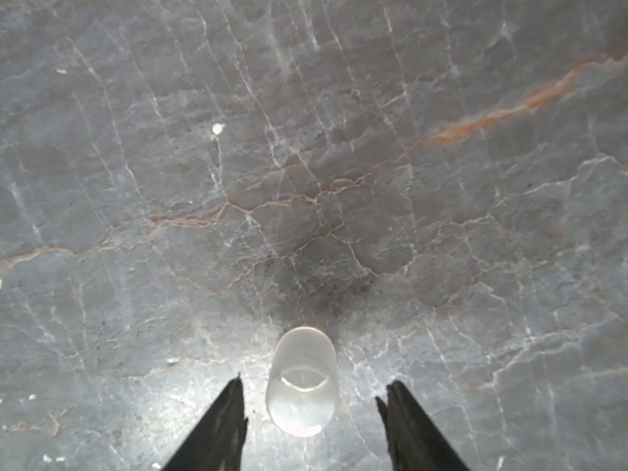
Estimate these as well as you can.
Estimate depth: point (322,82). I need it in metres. 0.104 m.
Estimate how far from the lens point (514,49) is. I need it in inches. 4.0 in, roughly.
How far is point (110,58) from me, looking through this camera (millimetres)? I'd estimate 104 mm.
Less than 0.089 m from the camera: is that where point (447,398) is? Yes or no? no
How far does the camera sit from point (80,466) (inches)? Approximately 5.1 in.
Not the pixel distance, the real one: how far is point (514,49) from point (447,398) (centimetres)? The distance is about 13.0 cm.
